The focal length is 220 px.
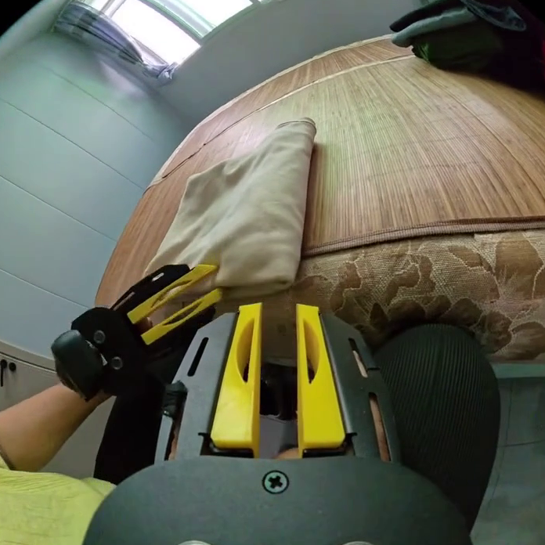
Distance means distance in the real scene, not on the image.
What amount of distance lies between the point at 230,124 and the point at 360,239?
3.108 ft

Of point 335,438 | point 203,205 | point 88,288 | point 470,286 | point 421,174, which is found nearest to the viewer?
point 335,438

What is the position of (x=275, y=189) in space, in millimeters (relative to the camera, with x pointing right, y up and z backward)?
(3, 108, -276)

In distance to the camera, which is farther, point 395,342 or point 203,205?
point 203,205

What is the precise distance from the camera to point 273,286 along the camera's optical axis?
0.799 ft

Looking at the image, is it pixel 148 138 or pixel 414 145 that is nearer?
pixel 414 145

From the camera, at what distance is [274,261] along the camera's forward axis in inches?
9.26

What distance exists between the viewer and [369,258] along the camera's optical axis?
0.216 m

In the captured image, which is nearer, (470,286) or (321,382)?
(321,382)

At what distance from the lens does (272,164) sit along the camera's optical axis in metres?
0.311

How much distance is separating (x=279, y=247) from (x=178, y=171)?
949 mm

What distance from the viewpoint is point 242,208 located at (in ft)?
0.937

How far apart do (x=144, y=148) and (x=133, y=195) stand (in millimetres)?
536

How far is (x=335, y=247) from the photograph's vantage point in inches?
9.62

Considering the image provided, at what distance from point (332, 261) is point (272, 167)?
6.71 inches

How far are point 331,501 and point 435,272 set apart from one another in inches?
8.22

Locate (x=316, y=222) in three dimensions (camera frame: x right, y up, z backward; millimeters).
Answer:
(58, 67, -286)

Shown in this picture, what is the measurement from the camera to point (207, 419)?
5.7cm

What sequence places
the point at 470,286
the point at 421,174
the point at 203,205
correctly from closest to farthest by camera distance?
the point at 470,286, the point at 421,174, the point at 203,205

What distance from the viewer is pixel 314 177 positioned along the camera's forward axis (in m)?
0.342

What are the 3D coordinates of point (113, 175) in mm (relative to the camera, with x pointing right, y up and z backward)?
(-1326, 887, -1497)

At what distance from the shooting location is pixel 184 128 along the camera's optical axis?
83.06 inches

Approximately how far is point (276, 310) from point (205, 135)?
118.7 cm
